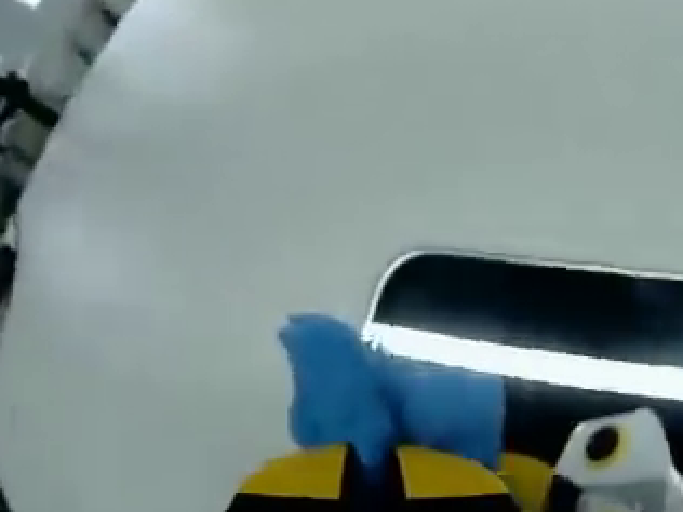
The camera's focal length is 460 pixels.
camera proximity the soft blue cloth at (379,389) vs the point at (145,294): soft blue cloth at (379,389)
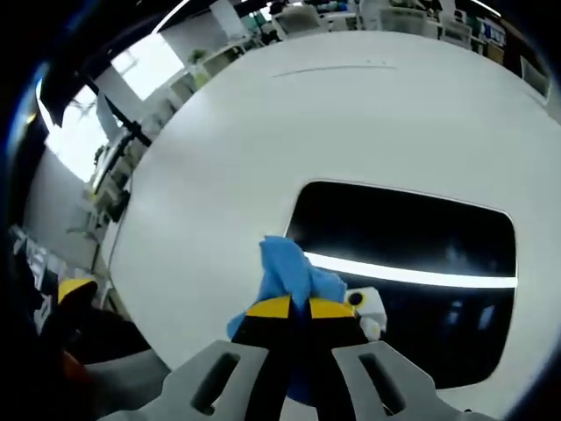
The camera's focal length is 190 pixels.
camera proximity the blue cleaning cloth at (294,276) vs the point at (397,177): blue cleaning cloth at (294,276)
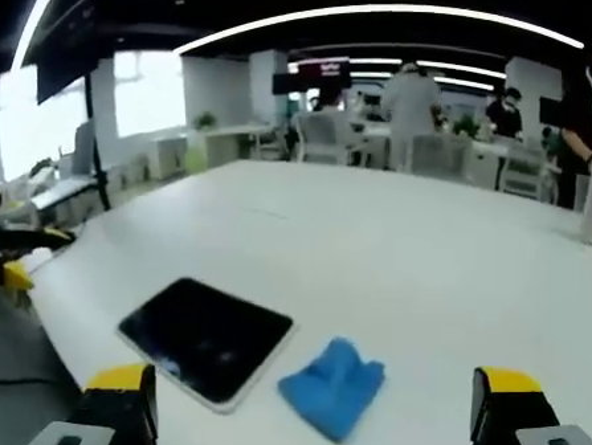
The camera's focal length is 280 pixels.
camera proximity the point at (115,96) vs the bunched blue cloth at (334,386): bunched blue cloth at (334,386)
